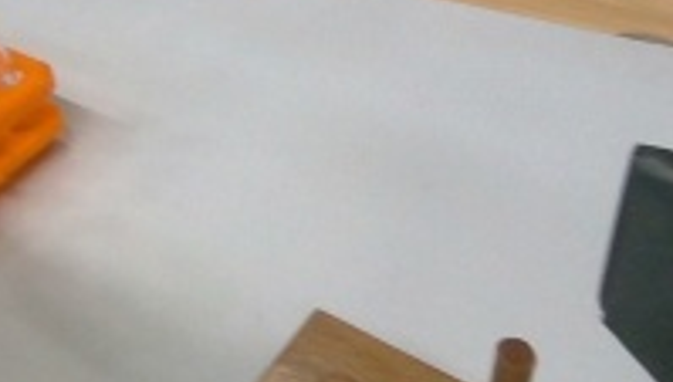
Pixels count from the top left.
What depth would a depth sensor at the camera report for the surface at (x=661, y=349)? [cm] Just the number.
8.7
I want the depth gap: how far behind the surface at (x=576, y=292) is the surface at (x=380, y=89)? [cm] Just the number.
9.4
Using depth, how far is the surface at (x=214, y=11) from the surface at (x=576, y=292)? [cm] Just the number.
27.5
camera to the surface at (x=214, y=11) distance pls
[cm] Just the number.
45.8
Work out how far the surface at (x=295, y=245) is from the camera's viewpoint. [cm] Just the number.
31.9
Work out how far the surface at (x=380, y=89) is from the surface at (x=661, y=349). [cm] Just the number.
31.3
